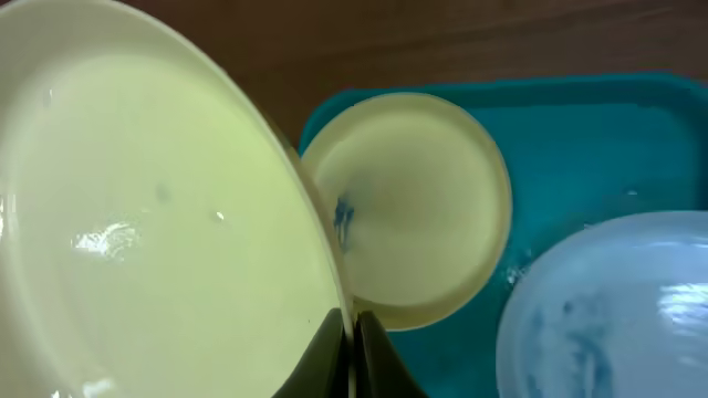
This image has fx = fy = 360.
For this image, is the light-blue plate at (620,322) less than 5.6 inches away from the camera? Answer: No
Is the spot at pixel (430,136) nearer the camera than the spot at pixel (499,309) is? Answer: No
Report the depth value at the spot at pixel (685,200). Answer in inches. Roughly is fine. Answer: 8 inches
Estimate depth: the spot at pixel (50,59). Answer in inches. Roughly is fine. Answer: 4 inches
